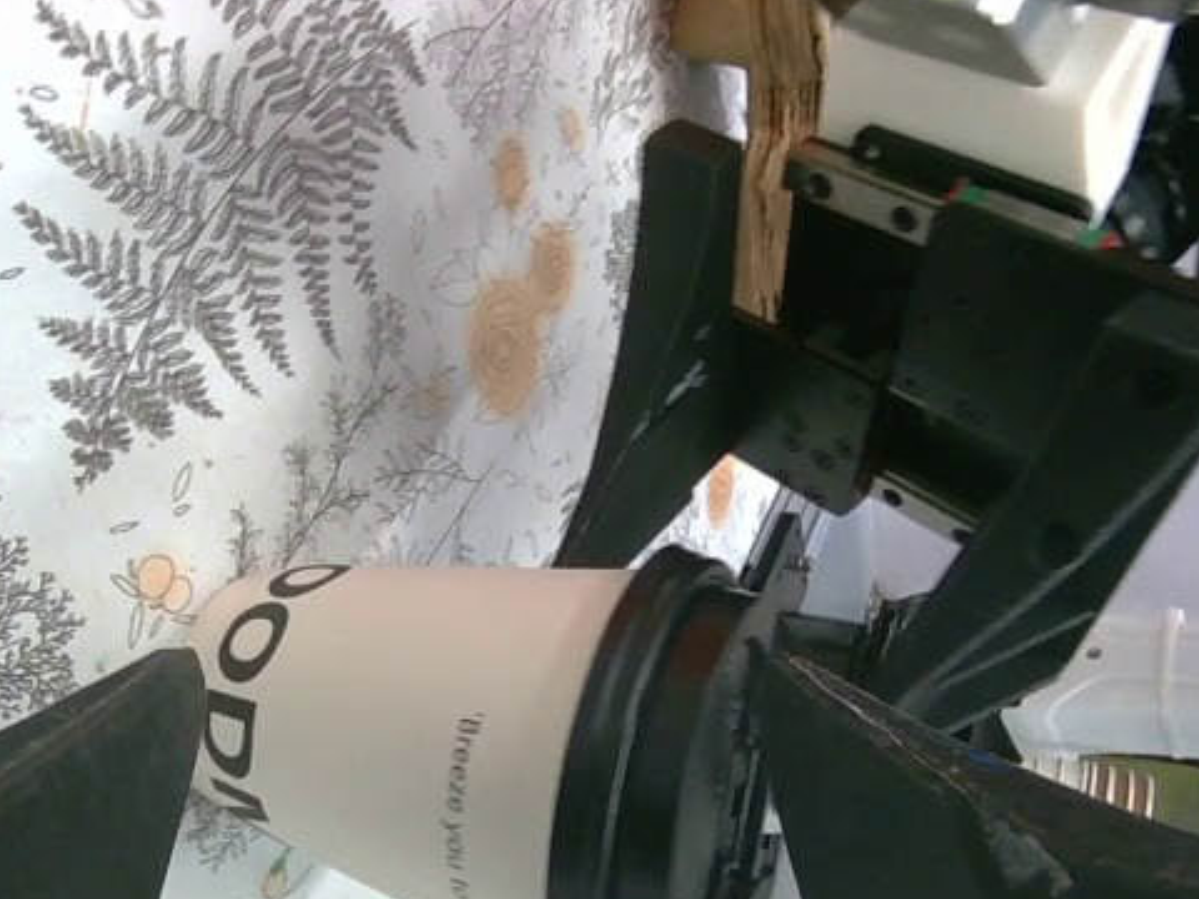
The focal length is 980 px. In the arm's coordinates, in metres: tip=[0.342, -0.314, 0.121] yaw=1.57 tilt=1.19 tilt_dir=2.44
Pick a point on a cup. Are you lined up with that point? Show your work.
Cup: at (505, 747)
Spot straight below the gripper: (78, 621)
Error right in the picture ≈ 0.015 m
Error up in the picture ≈ -0.016 m
Picture right, in the arm's axes = (cos(yaw), sin(yaw)) = (cos(1.57), sin(1.57)) = (0.001, 1.000)
Picture up, in the arm's axes = (-sin(yaw), cos(yaw)) = (-1.000, 0.001)
Move = error right · picture right + error up · picture up = 0.015 · (0.001, 1.000) + (-0.016) · (-1.000, 0.001) = (0.016, 0.015) m
New position = tip + move = (0.342, -0.314) + (0.016, 0.015) = (0.358, -0.299) m
Length of the move = √(0.016² + 0.015²) = 0.022 m
Lined up (within 0.02 m)? 0.022 ≥ 0.02, so no
